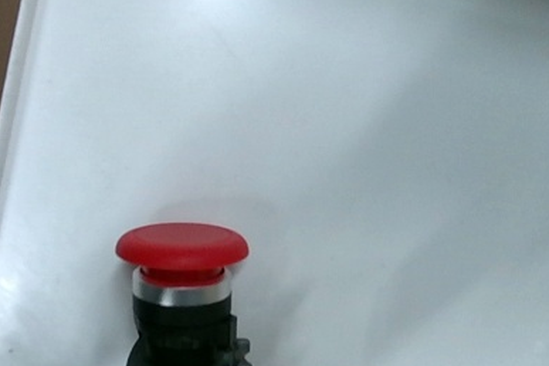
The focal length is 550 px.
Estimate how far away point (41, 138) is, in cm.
24.6
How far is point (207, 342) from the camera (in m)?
0.20
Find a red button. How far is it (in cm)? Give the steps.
Position in the image: (178, 256)
Edge pixels: (118, 254), (247, 254)
Size in pixels = 247 − 118 = 129 px
Actual size ≈ 5.0 cm
Depth = focal length × actual size / size in pixels = 550 × 5.0 / 129 = 21.3 cm
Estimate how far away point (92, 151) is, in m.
0.25
